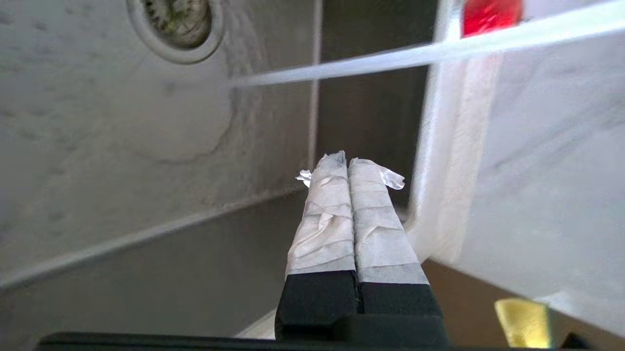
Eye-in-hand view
Distance to the spot at pixel [500, 142] exceeds distance to the spot at pixel [123, 31] by how much? Approx. 22.2 cm
What's the depth to the spot at pixel [238, 232]? Approx. 42.6 cm
The spot at pixel [110, 171] closer than 18 cm to the lens? Write 1 for yes and 0 for no. 0
From the spot at pixel [123, 31], how far is the spot at pixel [228, 181]? Approx. 21.2 cm
